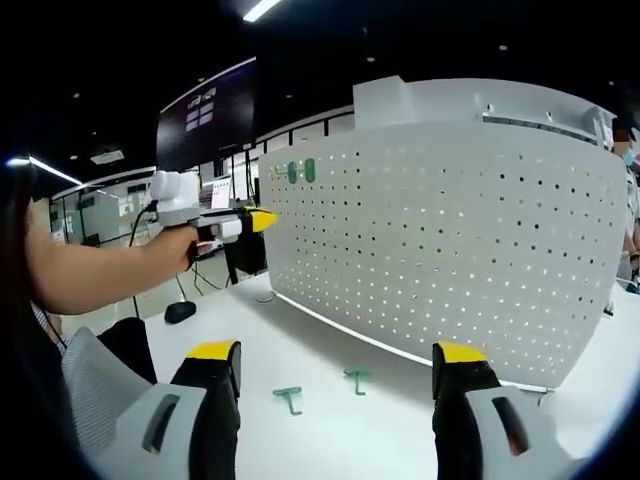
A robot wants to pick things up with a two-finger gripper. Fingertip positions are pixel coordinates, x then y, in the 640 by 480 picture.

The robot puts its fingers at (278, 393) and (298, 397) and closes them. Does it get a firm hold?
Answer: No

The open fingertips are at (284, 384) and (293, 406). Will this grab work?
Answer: Yes

